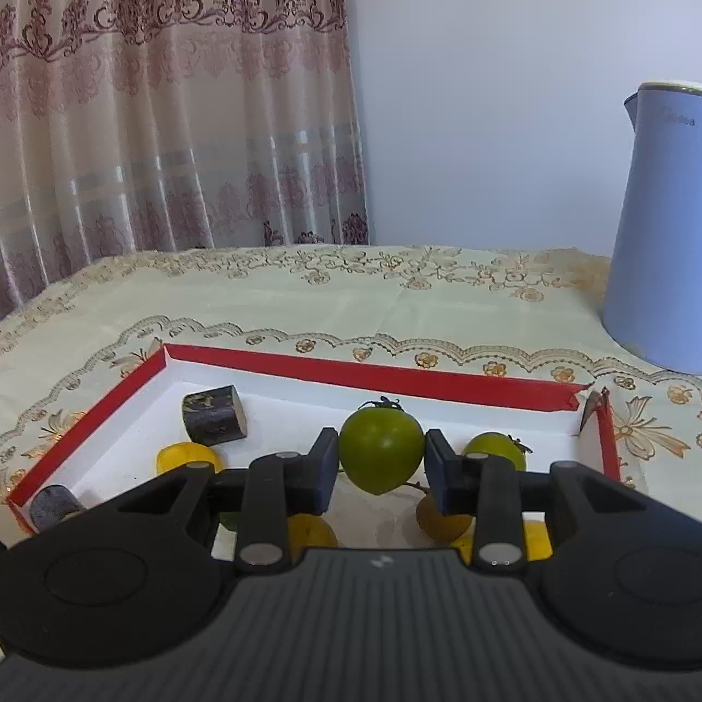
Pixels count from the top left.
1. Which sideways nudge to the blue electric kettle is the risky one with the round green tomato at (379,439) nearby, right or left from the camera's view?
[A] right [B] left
B
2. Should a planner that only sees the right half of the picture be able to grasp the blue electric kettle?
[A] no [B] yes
B
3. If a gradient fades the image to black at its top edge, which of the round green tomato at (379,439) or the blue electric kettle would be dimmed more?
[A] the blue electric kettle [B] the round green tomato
A
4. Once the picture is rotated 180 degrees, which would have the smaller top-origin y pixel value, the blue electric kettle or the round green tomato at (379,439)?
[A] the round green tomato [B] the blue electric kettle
A
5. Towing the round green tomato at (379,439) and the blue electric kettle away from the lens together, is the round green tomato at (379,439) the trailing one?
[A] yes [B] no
A
